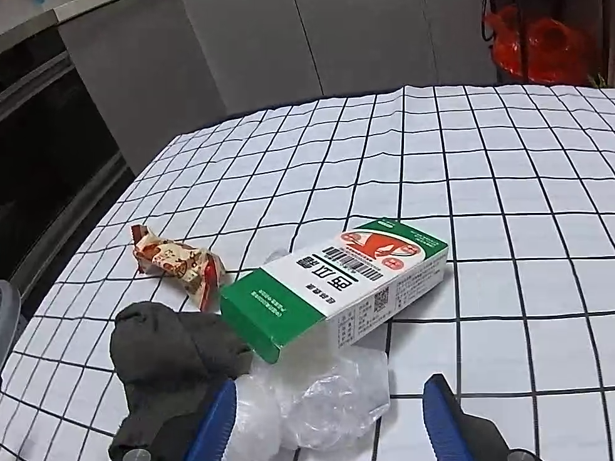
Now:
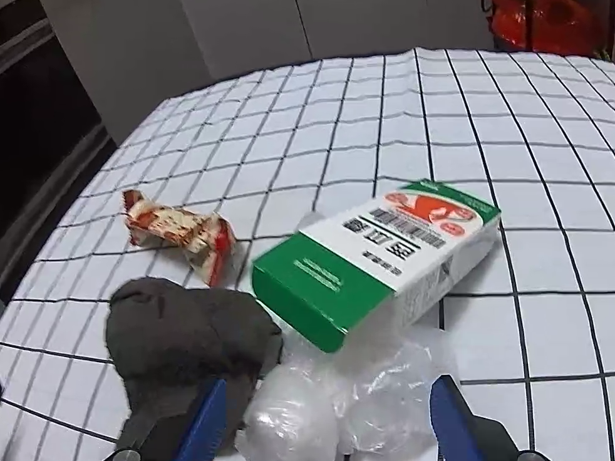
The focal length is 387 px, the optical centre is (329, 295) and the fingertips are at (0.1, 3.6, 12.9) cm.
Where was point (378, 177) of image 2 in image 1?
[350, 215]
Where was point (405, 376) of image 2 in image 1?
[335, 386]
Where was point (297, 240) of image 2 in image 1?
[257, 274]
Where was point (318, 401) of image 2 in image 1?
[264, 403]
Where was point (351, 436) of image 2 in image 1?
[293, 434]
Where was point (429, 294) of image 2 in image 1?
[365, 319]
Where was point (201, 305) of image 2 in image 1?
[186, 325]
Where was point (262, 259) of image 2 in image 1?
[227, 289]
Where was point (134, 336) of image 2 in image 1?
[133, 349]
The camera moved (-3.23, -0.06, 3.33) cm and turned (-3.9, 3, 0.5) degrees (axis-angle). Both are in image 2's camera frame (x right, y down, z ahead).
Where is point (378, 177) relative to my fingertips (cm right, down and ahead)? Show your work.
In image 1: (350, 215)
Lens distortion: small
Corrected for the turn = (350, 215) rotated by (3.9, -3, -0.5) degrees = (329, 187)
Shift in x = 329 - 378 = -49 px
Pixels from centre = 329 - 329 = 0 px
Depth = (focal length * move right - pixels from centre * move ahead) / shift = (387 * (-3.23) - 0 * 3.33) / (-49) = (-1250.01 - 0) / (-49) = -1250.01 / (-49) = 25.5 cm
Right of the camera ≈ 3.4 cm
Down from the camera ≈ -8.1 cm
Offset = (right, down, depth) - fingertips = (3.4, -8.1, 25.5) - (0.1, 3.6, 12.9) = (3.3, -11.7, 12.6) cm
Between the fingers? no
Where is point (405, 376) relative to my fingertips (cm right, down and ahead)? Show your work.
In image 1: (335, 386)
Lens distortion: small
Corrected for the turn = (335, 386) rotated by (3.9, -3, -0.5) degrees = (315, 359)
Shift in x = 315 - 405 = -90 px
Pixels from centre = 315 - 329 = -14 px
Depth = (focal length * move right - pixels from centre * move ahead) / shift = (387 * (-3.23) - (-14) * 3.33) / (-90) = (-1250.01 - (-46.62)) / (-90) = -1203.39 / (-90) = 13.4 cm
Right of the camera = (x - centre x) * depth / focal length = (405 - 329) * 13.4 / 387 = 2.6 cm
Down from the camera = (y - centre y) * depth / focal length = (376 - 295) * 13.4 / 387 = 2.8 cm
Offset = (right, down, depth) - fingertips = (2.6, 2.8, 13.4) - (0.1, 3.6, 12.9) = (2.5, -0.8, 0.5) cm
Between the fingers? maybe
